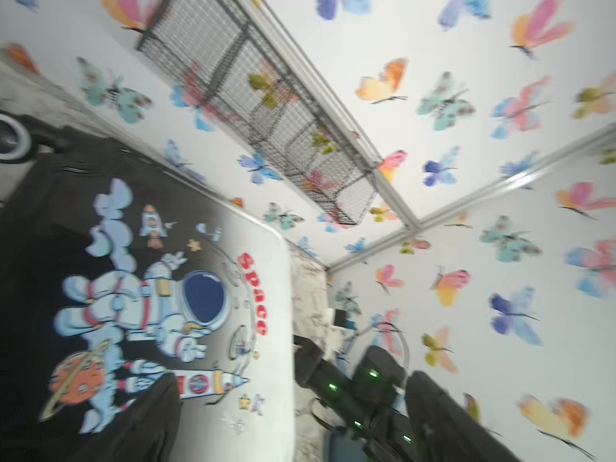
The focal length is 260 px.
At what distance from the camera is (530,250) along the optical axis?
764 mm

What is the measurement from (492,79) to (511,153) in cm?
25.0

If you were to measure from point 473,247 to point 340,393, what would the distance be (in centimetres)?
67.8

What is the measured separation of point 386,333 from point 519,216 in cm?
51.9

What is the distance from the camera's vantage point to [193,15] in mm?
456

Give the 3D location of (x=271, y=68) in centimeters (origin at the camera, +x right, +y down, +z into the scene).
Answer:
(-8.0, -32.3, 54.9)

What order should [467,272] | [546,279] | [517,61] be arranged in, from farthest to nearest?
[467,272] > [546,279] > [517,61]

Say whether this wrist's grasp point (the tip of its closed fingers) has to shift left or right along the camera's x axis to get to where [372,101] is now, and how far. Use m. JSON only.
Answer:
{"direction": "right", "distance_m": 0.158}

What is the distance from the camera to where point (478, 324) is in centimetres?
77.0

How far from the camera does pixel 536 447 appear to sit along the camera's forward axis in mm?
605

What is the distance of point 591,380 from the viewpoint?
0.604m

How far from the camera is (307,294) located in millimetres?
940

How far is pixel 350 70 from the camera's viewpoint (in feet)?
1.891

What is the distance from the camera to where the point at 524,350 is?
2.254 ft

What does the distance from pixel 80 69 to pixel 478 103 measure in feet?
2.917

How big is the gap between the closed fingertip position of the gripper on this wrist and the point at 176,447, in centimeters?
16.3

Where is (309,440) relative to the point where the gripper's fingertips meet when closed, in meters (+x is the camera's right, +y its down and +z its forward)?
(0.010, 0.489, 0.613)

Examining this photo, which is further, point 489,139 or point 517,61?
point 489,139

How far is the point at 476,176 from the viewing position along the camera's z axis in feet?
2.769

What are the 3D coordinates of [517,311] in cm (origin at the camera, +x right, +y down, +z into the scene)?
(55.0, 20.0, 72.9)

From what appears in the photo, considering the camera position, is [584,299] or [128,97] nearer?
[128,97]

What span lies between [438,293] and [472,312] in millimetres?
101

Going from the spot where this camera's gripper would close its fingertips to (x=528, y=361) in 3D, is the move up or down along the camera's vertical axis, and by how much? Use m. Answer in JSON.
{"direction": "down", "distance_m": 0.248}

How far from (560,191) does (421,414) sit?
3.138ft

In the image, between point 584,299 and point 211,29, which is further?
point 584,299

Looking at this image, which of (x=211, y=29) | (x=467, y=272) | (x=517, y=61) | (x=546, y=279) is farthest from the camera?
(x=467, y=272)

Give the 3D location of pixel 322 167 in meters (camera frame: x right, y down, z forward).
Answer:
(0.038, -0.172, 0.764)
